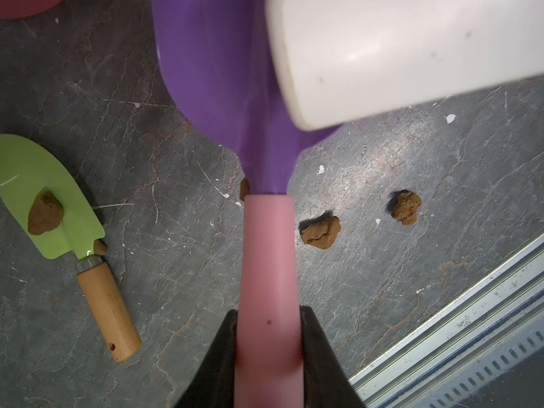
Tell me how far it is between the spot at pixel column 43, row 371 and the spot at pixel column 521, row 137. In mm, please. Roughly 507 mm.
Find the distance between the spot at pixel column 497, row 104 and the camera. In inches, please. Somewhere near 7.3 in.
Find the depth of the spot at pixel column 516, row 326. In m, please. Roughly 0.259 m from the viewpoint.
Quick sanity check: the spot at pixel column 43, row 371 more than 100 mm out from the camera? Yes
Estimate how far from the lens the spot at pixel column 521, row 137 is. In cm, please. 19.5 cm, roughly.
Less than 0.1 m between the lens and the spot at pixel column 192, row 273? No
